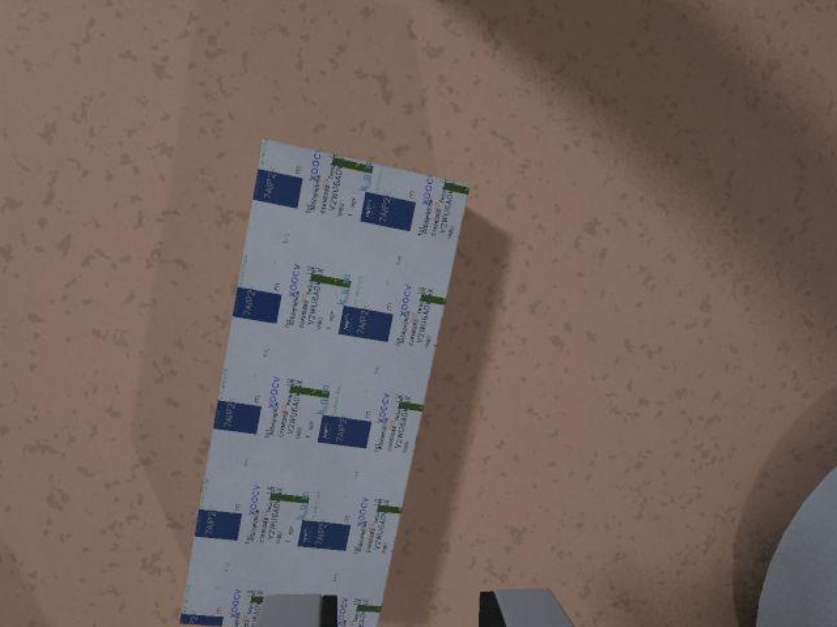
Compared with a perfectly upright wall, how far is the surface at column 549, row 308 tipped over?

Approx. 90°

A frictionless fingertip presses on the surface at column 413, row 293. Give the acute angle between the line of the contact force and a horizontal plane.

Approx. 90°

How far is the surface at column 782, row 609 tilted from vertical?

Approx. 73°

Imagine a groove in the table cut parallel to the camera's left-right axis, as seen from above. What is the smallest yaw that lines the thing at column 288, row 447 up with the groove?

Approx. 78°

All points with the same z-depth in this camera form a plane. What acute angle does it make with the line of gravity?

Approx. 73°

